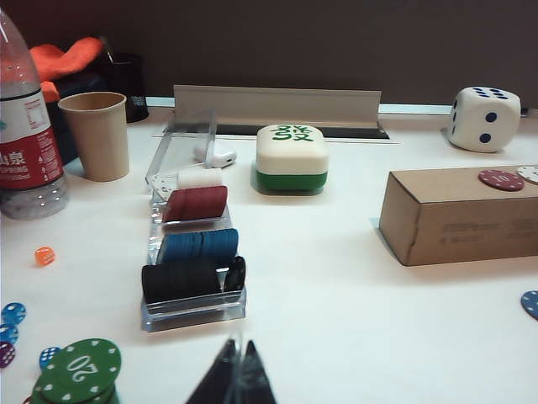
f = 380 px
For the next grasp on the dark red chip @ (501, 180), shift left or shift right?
Right.

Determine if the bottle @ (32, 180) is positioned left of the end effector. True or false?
True.

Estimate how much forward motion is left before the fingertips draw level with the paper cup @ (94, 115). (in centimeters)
35.5 centimeters.

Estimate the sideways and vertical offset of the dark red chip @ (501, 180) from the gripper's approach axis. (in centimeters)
21.5 centimeters right, then 7.4 centimeters down.

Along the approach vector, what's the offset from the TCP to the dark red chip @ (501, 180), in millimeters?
257 millimeters.

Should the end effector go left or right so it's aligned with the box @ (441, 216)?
Right.

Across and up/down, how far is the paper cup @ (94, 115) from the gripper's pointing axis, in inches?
7.7 inches left, then 1.7 inches down.

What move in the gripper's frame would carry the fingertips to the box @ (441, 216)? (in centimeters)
15.0 centimeters right, then 9.1 centimeters down, then 22.0 centimeters forward.

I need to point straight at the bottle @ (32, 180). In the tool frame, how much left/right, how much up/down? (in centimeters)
23.6 centimeters left, then 8.6 centimeters down.

